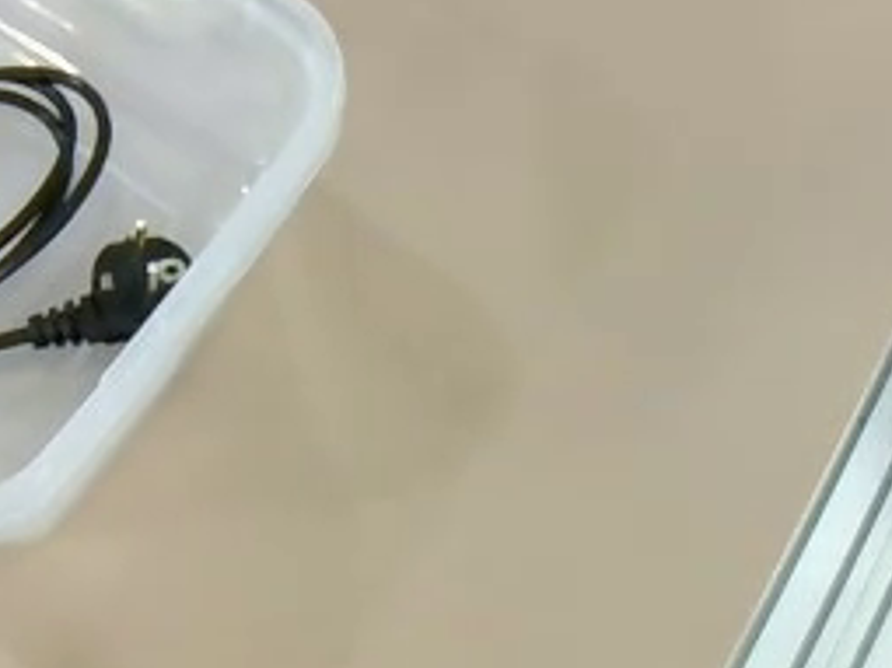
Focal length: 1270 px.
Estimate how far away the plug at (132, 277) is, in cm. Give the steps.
Real size ≈ 5.4 cm
Endpoints: (62, 345), (171, 241)
Size in pixels = √((171 − 62)² + (345 − 241)²) = 151 px
Distance from the camera = focal length × real size / size in pixels = 1270 × 5.4 / 151 = 45.4 cm
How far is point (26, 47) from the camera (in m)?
0.493
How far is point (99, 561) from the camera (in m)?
0.442
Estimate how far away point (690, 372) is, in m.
0.521
